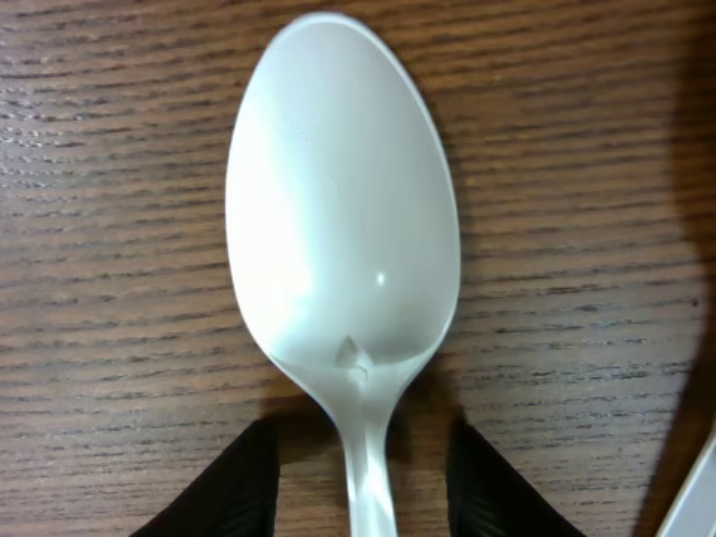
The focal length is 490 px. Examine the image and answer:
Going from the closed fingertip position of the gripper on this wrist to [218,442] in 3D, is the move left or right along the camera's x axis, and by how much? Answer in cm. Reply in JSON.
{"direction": "left", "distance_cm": 2.8}

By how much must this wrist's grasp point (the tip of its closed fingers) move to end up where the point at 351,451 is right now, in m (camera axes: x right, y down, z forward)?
(-0.002, 0.001, -0.002)

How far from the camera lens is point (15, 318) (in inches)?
3.45

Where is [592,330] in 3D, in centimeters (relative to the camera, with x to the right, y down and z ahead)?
(4.2, 1.1, 8.7)

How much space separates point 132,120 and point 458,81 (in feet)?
0.17

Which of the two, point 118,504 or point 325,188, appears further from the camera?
point 118,504

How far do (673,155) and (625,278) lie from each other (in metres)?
0.02

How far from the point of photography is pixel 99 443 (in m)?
0.10

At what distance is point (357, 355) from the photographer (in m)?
0.08

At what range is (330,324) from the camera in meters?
0.08

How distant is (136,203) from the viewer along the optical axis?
80mm

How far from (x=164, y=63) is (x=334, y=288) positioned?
4.3cm

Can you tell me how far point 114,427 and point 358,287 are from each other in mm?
58

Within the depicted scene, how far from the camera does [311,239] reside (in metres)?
0.08

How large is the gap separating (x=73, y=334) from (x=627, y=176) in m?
0.10

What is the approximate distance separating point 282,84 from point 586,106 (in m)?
0.05

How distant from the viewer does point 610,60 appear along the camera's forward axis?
7.1 centimetres

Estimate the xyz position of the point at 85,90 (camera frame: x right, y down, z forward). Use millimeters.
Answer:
(-42, -27, 74)

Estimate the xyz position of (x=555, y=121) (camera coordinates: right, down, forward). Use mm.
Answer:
(31, -23, 74)

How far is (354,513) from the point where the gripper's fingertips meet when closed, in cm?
1.5

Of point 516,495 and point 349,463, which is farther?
point 349,463

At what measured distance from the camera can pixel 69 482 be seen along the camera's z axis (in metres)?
0.10

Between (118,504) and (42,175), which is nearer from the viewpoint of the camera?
(42,175)

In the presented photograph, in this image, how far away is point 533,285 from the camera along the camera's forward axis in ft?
0.28
